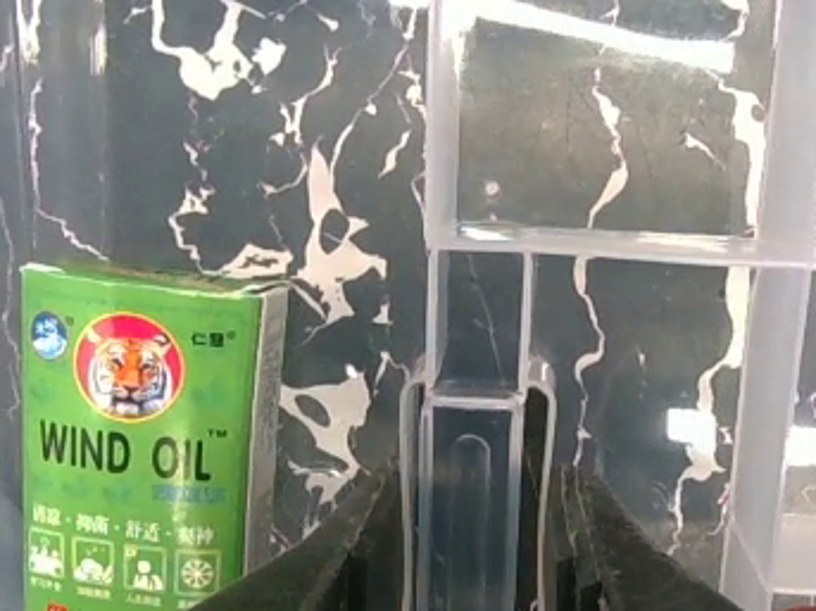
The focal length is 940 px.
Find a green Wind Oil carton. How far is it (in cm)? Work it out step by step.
Location: (151, 372)
Endpoints: (22, 452), (274, 462)
Span in pixels = sqrt((274 - 22)^2 + (462 - 452)^2) = 252 px
Actual span: about 3.4 cm
Distance from the camera = focal length * actual span / span in pixels = 940 * 3.4 / 252 = 12.7 cm
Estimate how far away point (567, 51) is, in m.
0.21
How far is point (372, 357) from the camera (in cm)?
22.1
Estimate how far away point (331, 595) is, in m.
0.09
